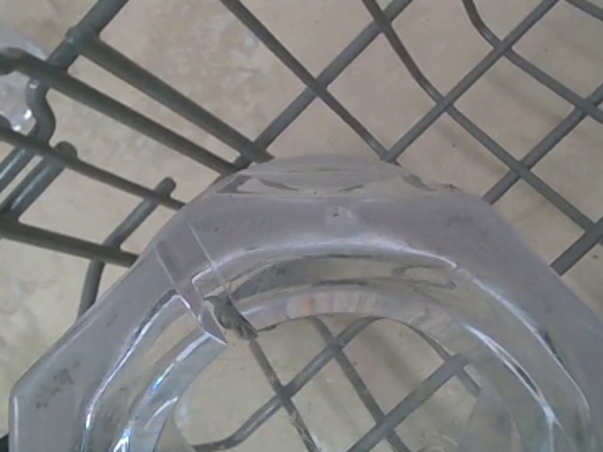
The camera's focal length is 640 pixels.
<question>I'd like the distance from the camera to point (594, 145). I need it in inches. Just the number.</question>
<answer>9.5</answer>
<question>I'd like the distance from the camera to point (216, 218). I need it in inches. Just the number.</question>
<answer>3.1</answer>
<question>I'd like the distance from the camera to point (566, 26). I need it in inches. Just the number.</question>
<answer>10.1</answer>
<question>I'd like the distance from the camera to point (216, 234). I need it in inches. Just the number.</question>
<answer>3.0</answer>
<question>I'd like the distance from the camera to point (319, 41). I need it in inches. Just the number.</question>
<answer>12.0</answer>
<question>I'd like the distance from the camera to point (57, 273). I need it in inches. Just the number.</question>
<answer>13.4</answer>
